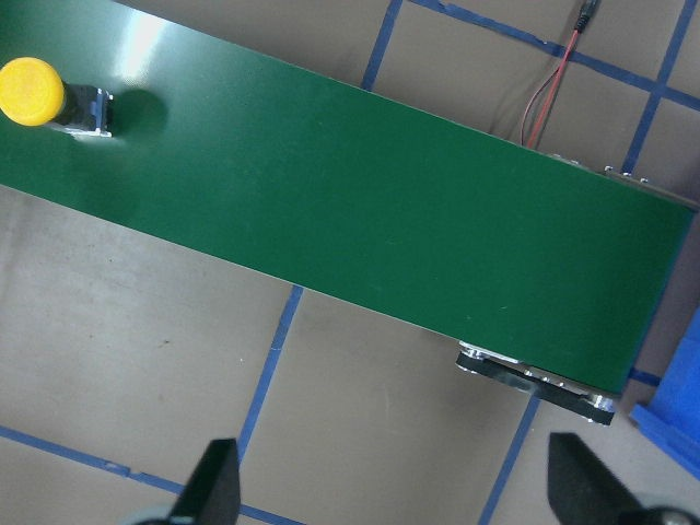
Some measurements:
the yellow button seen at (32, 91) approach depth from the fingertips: 15.3 cm
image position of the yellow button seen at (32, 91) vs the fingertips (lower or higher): higher
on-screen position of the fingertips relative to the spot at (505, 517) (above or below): above
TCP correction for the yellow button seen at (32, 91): 20.0 cm left, then 14.2 cm up
